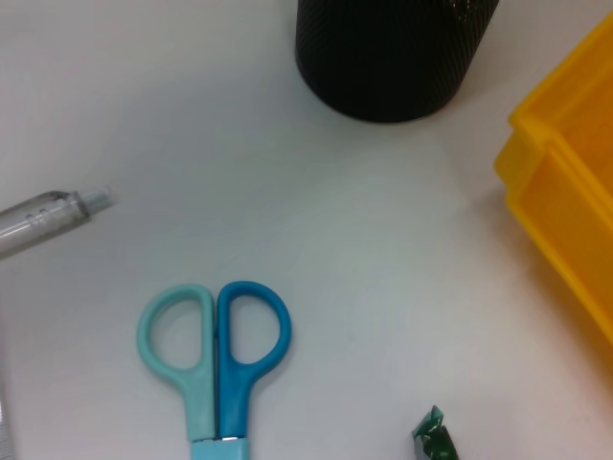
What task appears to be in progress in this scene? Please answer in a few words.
Possibly sorting or tidying small items
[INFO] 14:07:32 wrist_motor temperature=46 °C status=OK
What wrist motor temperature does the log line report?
The log line reports a wrist motor temperature of 46 °C.
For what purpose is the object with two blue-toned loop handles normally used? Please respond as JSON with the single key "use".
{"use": "cutting paper and similar thin materials"}
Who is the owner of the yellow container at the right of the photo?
The owner of the yellow container cannot be determined from the photo.
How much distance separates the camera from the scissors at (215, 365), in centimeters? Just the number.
20.4
